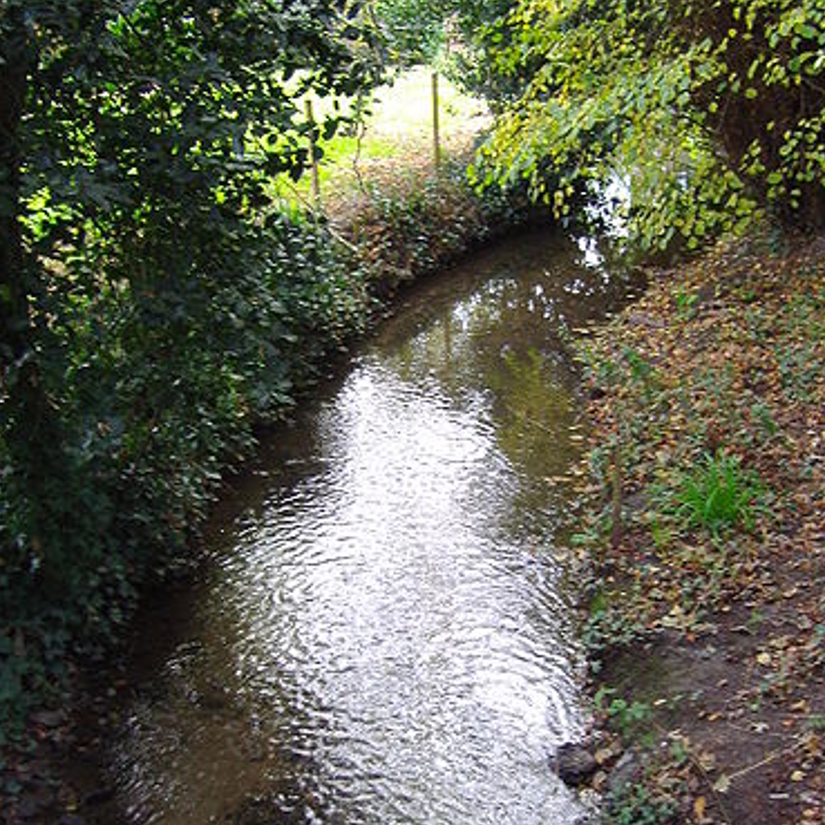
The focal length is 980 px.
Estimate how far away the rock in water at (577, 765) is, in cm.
564.5
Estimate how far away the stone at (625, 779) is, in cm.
535.5
